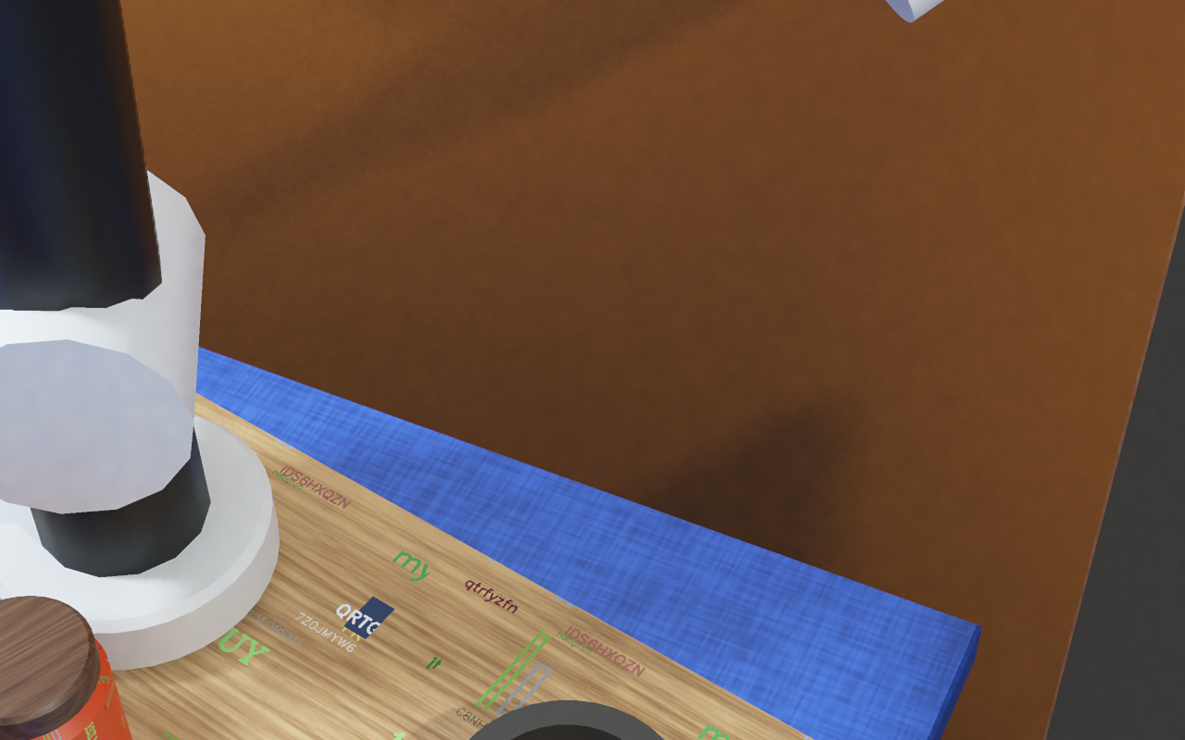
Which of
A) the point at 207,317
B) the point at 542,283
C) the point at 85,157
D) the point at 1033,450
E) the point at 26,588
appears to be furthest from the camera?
the point at 207,317

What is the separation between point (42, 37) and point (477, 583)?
34.9cm

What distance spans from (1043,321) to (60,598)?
1.949ft

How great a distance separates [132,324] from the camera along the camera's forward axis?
799mm

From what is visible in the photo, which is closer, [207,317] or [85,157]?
[85,157]

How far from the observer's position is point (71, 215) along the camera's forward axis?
29.91 inches

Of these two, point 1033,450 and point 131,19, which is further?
point 131,19

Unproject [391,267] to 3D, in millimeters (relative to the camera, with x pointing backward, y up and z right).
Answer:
(-1434, 71, -141)

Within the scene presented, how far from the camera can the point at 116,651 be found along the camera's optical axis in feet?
2.947

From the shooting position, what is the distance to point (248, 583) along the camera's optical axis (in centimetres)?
92.0

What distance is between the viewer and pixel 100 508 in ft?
2.781

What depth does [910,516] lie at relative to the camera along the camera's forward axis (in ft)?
4.479

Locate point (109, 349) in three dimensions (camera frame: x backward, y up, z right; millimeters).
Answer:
(-783, 8, -184)

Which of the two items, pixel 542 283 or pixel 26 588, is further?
pixel 542 283

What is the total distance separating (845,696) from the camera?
0.899 m

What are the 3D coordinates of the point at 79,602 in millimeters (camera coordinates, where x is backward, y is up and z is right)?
(-896, -102, -224)

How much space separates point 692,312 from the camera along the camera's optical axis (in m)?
1.327

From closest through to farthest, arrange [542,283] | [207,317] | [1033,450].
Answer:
1. [1033,450]
2. [542,283]
3. [207,317]

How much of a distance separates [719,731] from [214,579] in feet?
0.758

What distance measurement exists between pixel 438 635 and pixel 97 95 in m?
0.308

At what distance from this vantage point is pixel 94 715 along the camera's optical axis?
76.8 centimetres

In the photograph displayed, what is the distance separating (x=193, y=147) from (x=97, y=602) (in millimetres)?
608

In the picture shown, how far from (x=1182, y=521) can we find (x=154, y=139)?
96.0 centimetres
